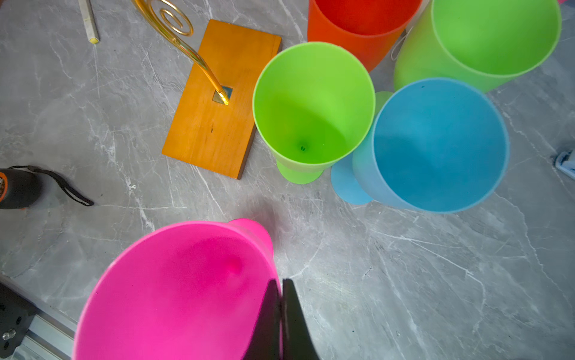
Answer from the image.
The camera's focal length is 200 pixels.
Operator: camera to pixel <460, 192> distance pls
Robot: I'd estimate 5.4 inches.
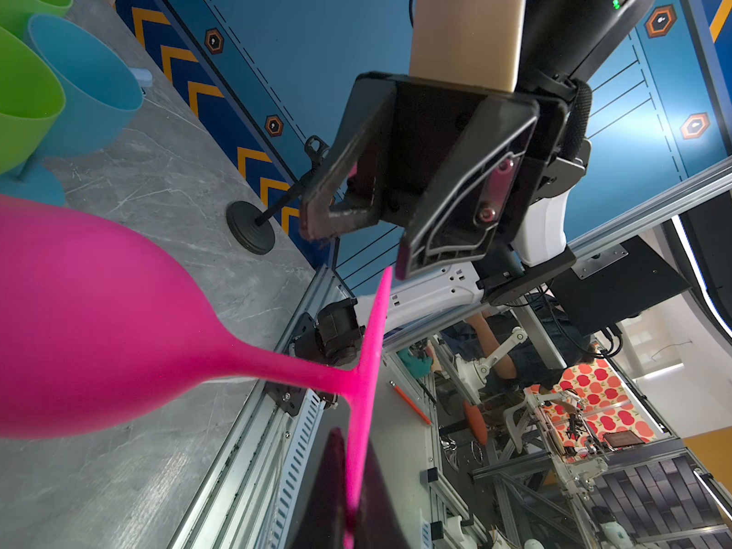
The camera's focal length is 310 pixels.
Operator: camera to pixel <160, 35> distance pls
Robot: I'd estimate 25.4 inches.
